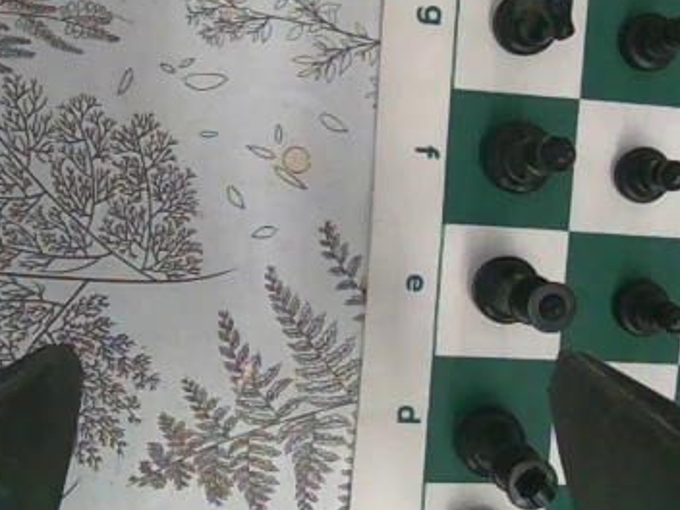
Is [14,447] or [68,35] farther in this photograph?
[68,35]

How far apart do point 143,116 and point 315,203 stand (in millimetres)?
51

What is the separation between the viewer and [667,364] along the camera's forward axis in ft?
0.793

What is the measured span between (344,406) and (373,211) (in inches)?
2.17

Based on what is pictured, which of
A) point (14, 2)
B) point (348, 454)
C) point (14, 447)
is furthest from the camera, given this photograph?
point (348, 454)

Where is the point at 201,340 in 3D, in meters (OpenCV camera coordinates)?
(-0.038, 0.023, 0.226)

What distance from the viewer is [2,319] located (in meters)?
0.219

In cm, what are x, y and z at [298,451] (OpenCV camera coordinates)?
(-1.2, 5.5, 23.2)

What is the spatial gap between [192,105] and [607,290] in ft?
0.417

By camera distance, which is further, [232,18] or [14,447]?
[232,18]

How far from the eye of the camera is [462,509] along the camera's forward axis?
23.8 cm

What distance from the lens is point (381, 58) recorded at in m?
0.224

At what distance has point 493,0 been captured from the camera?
227mm

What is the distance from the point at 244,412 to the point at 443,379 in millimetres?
56

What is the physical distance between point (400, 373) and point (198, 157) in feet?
0.267

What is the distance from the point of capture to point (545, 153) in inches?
7.92

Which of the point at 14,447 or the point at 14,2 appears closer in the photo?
the point at 14,447

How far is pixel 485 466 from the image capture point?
0.741 feet

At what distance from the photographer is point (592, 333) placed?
238mm

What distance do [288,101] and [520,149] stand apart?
0.205 feet

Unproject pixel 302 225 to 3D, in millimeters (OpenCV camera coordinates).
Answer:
(-10, -8, 227)

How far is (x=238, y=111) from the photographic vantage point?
22.2 centimetres

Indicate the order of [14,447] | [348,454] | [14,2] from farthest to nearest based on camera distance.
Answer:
[348,454] > [14,2] > [14,447]
